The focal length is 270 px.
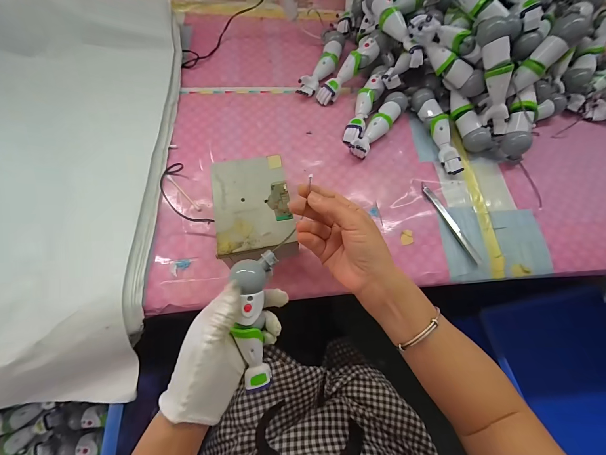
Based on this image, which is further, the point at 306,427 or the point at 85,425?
the point at 85,425

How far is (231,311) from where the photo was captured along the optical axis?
244mm

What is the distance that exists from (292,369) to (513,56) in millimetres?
560

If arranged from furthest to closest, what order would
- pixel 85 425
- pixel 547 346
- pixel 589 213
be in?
pixel 547 346 > pixel 85 425 > pixel 589 213

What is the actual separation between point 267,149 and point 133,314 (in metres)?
0.285

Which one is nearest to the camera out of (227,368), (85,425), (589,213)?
(227,368)

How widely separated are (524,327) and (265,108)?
1.253 meters

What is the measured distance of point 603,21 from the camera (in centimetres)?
46.8

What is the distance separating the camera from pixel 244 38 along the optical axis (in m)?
0.522

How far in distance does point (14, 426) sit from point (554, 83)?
41.07 inches

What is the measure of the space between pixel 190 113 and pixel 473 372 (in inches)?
20.50

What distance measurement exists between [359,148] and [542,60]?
0.268 m

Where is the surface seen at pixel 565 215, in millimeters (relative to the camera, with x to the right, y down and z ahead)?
(384, -18, 402)

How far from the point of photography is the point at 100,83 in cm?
52.1

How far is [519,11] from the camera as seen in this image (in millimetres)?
377

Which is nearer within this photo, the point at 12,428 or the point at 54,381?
the point at 54,381

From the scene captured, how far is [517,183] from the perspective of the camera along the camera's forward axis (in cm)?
41.9

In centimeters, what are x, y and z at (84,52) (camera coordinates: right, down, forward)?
(-39.5, -31.7, 49.7)

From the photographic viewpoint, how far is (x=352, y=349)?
523mm

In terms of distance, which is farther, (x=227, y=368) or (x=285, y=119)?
(x=285, y=119)

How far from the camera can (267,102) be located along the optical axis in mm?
461

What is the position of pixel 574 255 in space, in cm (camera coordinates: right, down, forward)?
(37.1, 3.8, 37.5)

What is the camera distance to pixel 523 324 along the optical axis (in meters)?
1.068
